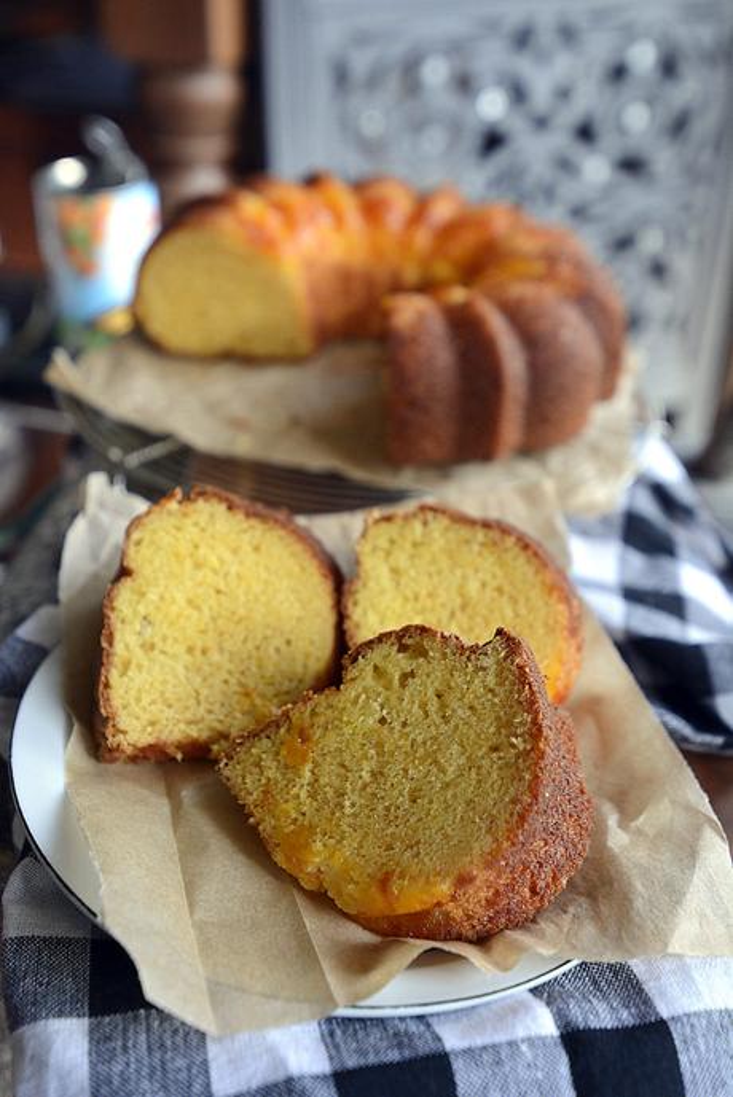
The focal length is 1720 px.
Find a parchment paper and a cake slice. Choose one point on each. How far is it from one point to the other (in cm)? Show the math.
Parchment paper: pixel (329, 421), depth ≈ 81.6 cm
Cake slice: pixel (423, 788), depth ≈ 51.7 cm
Difference in the image plane ≈ 13.8 cm
Depth difference = 81.6 - 51.7 = 29.9 cm
Straight-line distance = √(difference in the image plane² + depth difference²) = √(13.8² + 29.9²) = 32.9 cm
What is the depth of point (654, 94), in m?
1.130
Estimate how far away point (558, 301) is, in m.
0.800
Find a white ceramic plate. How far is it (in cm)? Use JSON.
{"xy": [82, 874], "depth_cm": 51.4}
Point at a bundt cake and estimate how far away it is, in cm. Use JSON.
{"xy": [397, 285], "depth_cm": 91.1}
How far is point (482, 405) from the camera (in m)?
0.786
